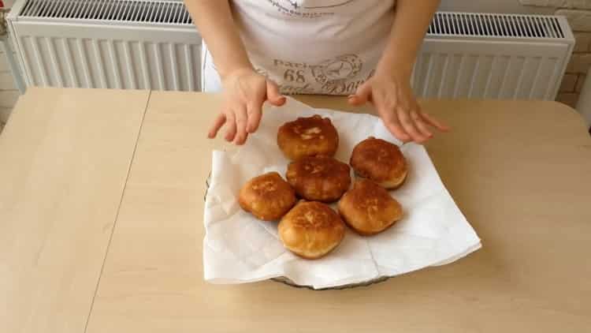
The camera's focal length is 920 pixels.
Let me know the depth of the crumpled paper towel. I need it in metres. Format: JSON -> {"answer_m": 1.31}
Quick one: point x=91, y=121 or point x=516, y=282, which is farther out from the camera? Format: JSON -> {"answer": "point x=91, y=121"}
If you stretched a string from the golden brown bun at pixel x=311, y=230 straight to point x=503, y=223, how long would it be (metres)? Format: JSON -> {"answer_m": 0.32}
Work out how far the golden brown bun at pixel x=311, y=230 is from the camera's viewpoint. I need it in metres. Format: JSON -> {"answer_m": 1.28}
